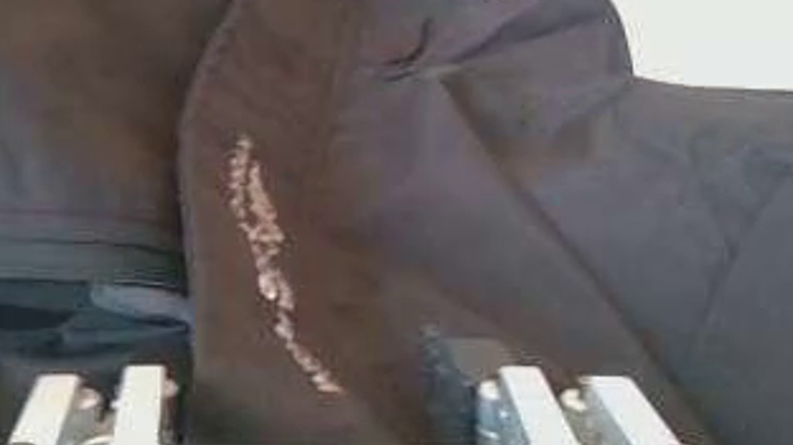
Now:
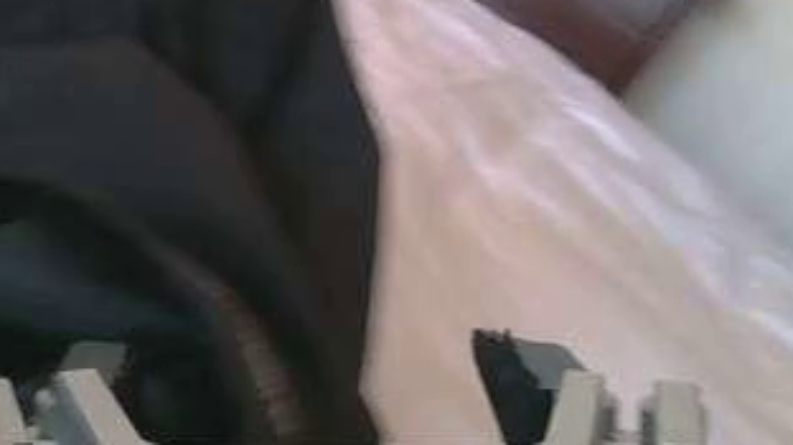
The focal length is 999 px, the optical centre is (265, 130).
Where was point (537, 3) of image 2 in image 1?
out of view
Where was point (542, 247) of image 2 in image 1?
out of view
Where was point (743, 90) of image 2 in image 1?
out of view
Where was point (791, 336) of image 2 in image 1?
out of view
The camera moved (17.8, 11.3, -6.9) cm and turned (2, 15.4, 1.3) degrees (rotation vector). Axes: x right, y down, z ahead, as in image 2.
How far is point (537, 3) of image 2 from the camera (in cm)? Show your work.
Same point in image 1: out of view, so can't triangulate
Estimated depth ≈ 308.1 cm
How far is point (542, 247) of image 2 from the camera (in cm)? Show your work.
Same point in image 1: out of view, so can't triangulate
Estimated depth ≈ 76.0 cm
